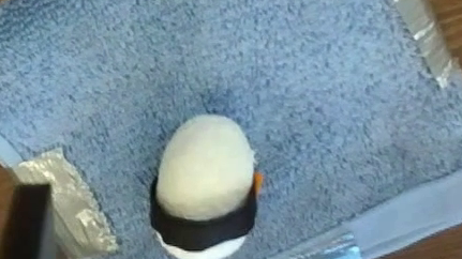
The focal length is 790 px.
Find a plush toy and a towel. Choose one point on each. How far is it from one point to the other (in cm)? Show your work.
Plush toy: at (206, 182), depth ≈ 28.2 cm
Towel: at (221, 13), depth ≈ 28.1 cm
Offset in the image plane ≈ 6.1 cm
Depth offset = 28.2 - 28.1 = 0.1 cm
Distance = sqrt(offset in the image plane^2 + depth offset^2) = sqrt(6.1^2 + 0.1^2) = 6.1 cm
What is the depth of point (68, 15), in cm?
28.5
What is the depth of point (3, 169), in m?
0.337
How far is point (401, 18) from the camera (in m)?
0.281
